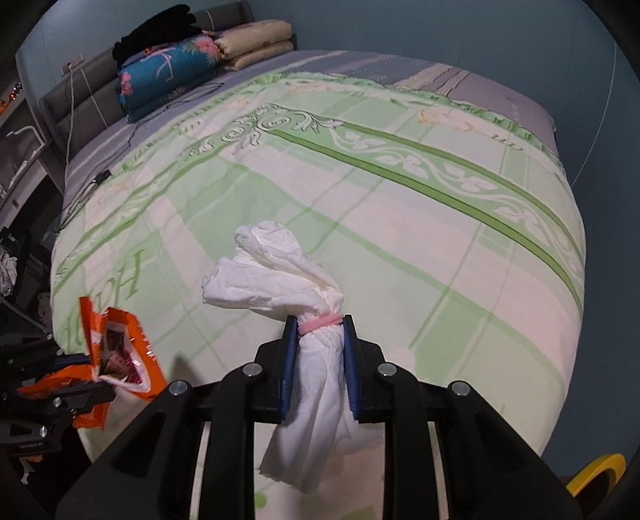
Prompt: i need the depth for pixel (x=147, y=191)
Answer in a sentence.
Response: In camera coordinates, pixel (x=147, y=191) has a depth of 37.4 centimeters.

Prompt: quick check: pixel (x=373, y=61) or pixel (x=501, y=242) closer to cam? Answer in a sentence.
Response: In the depth comparison of pixel (x=373, y=61) and pixel (x=501, y=242), the closer one is pixel (x=501, y=242).

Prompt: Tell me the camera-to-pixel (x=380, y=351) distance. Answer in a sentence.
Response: The range from the camera to pixel (x=380, y=351) is 9.3 centimeters.

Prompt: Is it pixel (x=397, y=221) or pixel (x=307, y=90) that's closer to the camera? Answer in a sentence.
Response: Pixel (x=397, y=221) and pixel (x=307, y=90) differ in depth, and the closer of them is pixel (x=397, y=221).

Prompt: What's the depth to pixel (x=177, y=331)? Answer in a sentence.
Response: The distance from the camera to pixel (x=177, y=331) is 20.6 centimeters.

